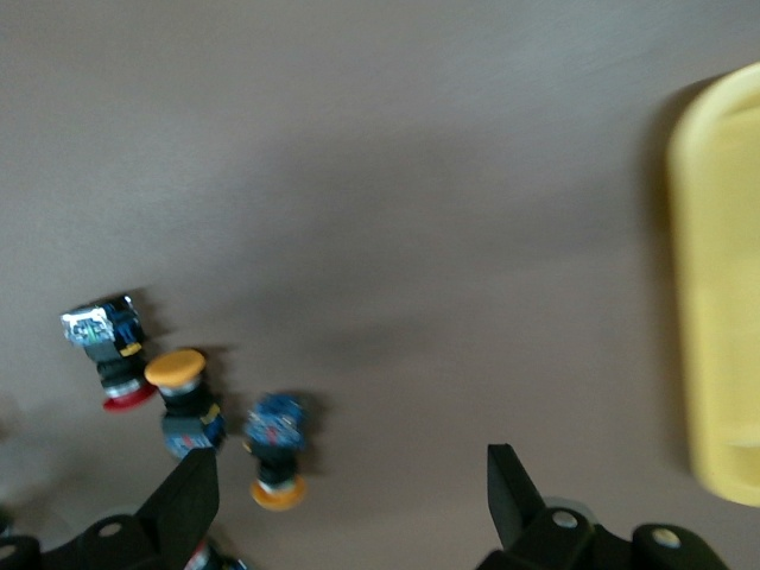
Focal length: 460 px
- The yellow tray near column 714, row 154 on the left side of the tool?
A: Yes
B: No
- B
- wrist cam says up or down from the gripper's centerline for the yellow tray near column 714, row 154?
A: up
B: down
- A
- The yellow tray near column 714, row 154 — how far ahead of the fingertips along the approach axis?
A: 13 centimeters
B: 19 centimeters
C: 6 centimeters
D: 9 centimeters
- D
